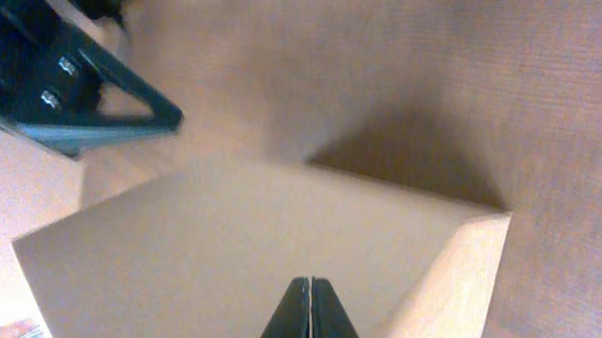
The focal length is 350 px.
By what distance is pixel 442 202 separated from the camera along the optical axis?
247 millimetres

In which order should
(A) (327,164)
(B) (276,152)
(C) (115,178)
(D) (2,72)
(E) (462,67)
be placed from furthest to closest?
(C) (115,178) → (B) (276,152) → (A) (327,164) → (E) (462,67) → (D) (2,72)

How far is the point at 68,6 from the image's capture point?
0.208m

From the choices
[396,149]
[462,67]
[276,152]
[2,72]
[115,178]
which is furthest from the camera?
[115,178]

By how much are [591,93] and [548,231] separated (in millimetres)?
84

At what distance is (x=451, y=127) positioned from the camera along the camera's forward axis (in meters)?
0.245

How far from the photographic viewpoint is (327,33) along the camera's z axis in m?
0.333

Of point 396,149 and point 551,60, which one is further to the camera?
point 396,149

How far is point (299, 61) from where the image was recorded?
35.7 cm

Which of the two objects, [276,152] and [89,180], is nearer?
[276,152]

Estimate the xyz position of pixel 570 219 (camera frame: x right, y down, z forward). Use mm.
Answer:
(158, 30, 195)

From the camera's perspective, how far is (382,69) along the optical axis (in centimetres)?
28.8

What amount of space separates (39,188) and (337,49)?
0.788 metres

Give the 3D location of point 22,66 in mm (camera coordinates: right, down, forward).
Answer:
(-147, -54, 186)

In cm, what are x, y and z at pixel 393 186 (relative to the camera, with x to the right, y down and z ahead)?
(7.4, 1.4, 27.6)

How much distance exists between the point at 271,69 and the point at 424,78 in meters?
0.183

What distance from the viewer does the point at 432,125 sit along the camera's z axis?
0.256 meters

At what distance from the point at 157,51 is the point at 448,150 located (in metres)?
0.528

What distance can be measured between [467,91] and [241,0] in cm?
31.4

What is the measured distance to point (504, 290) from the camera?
0.217m

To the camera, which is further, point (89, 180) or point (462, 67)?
point (89, 180)

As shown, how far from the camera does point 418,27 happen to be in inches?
10.53

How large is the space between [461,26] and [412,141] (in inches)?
3.56
